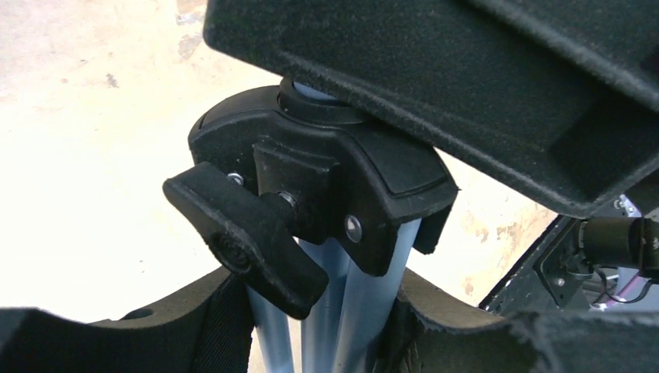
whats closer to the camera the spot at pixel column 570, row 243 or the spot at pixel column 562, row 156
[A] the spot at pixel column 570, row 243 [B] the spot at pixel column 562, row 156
[B] the spot at pixel column 562, row 156
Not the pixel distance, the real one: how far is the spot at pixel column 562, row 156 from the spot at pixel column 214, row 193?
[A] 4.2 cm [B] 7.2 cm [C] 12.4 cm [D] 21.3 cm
[B] 7.2 cm
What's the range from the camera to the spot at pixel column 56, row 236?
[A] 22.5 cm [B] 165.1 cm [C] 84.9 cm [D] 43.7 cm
[A] 22.5 cm
